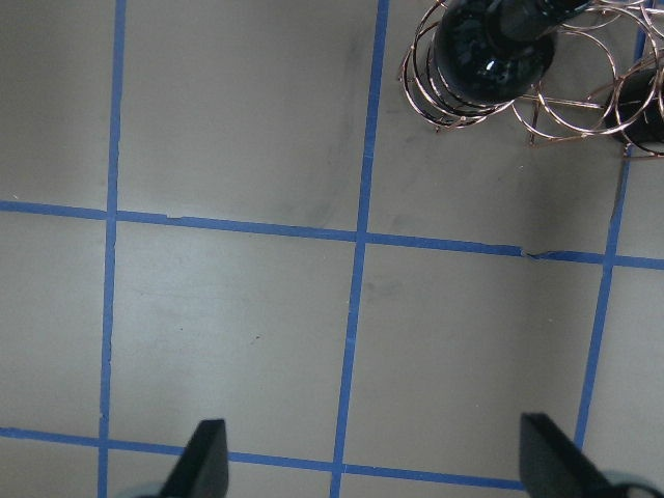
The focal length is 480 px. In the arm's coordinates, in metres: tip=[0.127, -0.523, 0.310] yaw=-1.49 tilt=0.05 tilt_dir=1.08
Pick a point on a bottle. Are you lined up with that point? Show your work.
Bottle: at (494, 46)
Going straight down, the gripper lands at: (361, 288)
Gap right in the picture ≈ 0.074 m
Gap up in the picture ≈ 0.163 m
Picture right, in the arm's axes = (cos(yaw), sin(yaw)) = (cos(-1.49), sin(-1.49)) = (0.081, -0.997)
Picture up, in the arm's axes = (-sin(yaw), cos(yaw)) = (0.997, 0.081)
Move = gap right × picture right + gap up × picture up = 0.074 × (0.081, -0.997) + 0.163 × (0.997, 0.081) = (0.169, -0.061) m
Target = tip + move = (0.127, -0.523) + (0.169, -0.061) = (0.296, -0.584) m
Distance to move = √(0.169² + (-0.061)²) = 0.180 m
Lined up (within 0.02 m)? 0.180 ≥ 0.02, so no
